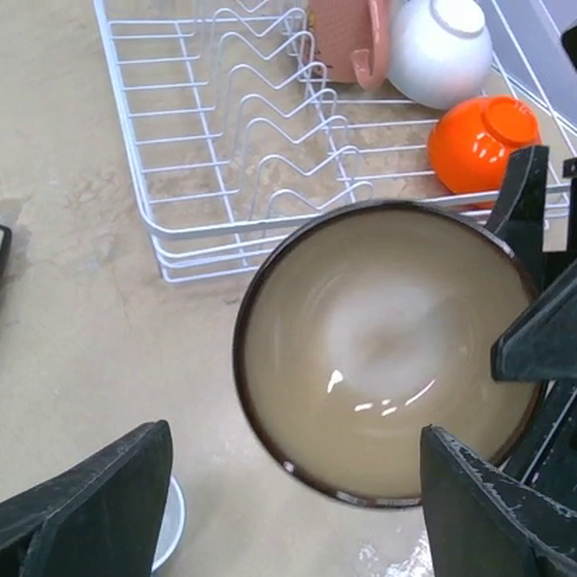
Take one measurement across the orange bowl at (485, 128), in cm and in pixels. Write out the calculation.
Physical size ≈ 9.9 cm
Edges: (443, 183), (517, 100)
Apparent size = √((517 - 443)² + (183 - 100)²) = 111 px
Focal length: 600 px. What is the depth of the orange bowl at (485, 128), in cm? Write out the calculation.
Depth = focal length · physical size / apparent size = 600 · 9.9 / 111 = 53.5 cm
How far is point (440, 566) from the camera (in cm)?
12.1
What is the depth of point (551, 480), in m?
0.490
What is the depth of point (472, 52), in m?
0.562
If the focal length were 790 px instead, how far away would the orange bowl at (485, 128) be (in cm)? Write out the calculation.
Depth = focal length · physical size / apparent size = 790 · 9.9 / 111 = 70.5 cm
